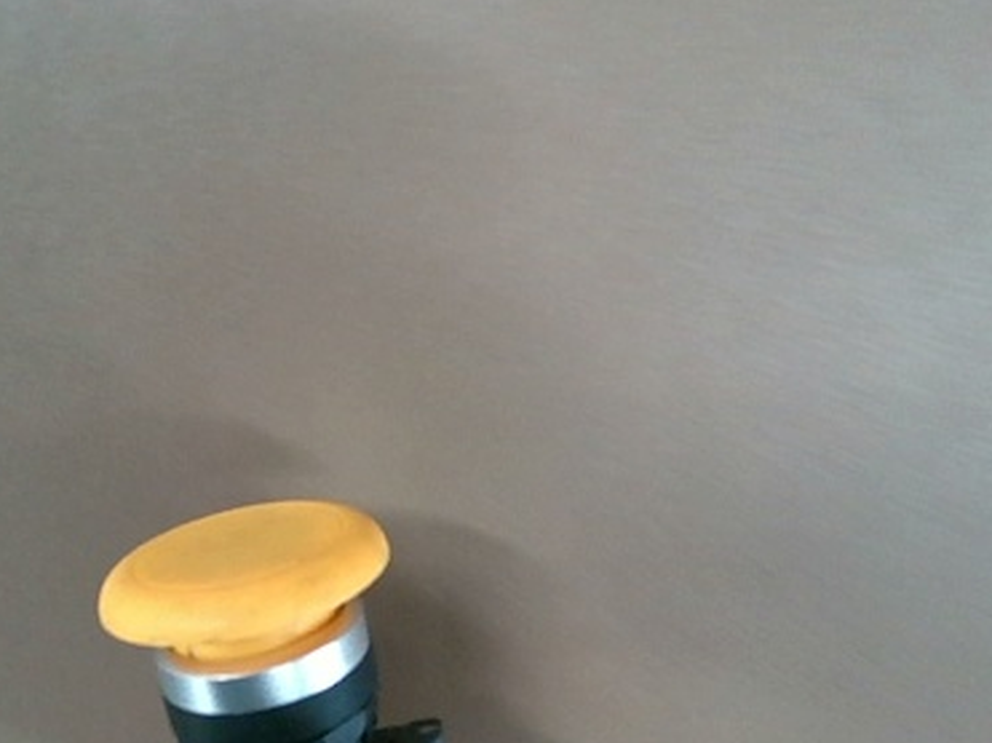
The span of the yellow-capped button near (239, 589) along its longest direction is 4 centimetres.
